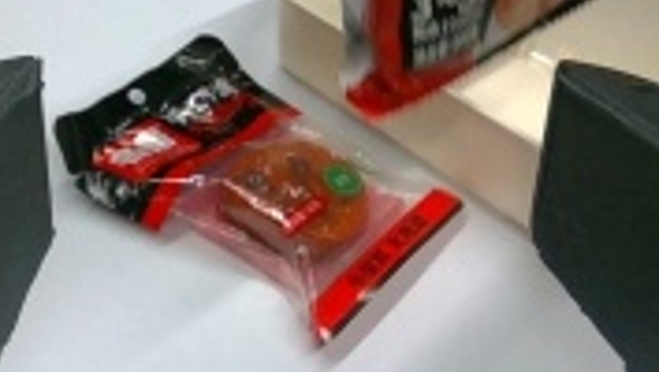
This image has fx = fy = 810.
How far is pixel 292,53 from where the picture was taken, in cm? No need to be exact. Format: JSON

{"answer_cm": 41}

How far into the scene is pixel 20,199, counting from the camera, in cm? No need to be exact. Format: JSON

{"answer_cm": 9}

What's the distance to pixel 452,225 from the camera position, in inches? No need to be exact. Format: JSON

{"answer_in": 14}

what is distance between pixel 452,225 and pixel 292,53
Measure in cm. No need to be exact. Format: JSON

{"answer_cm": 12}

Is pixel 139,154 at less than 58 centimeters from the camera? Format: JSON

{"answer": true}

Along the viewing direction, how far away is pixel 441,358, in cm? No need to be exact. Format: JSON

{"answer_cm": 31}

